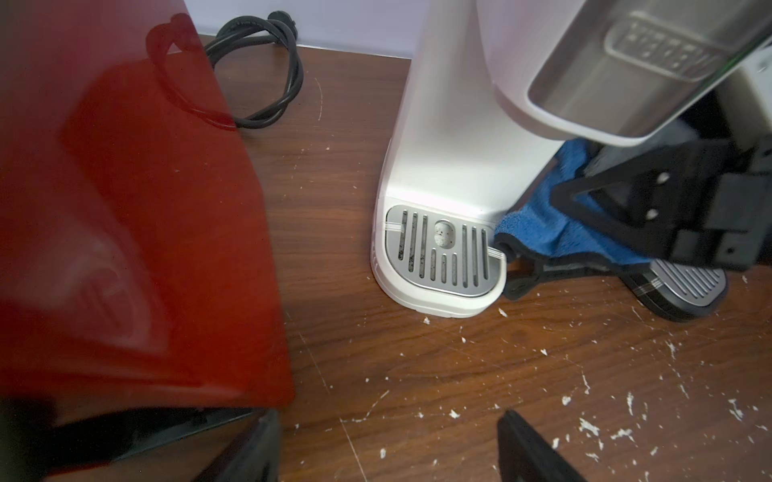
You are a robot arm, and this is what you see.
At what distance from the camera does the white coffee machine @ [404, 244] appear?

21.8 cm

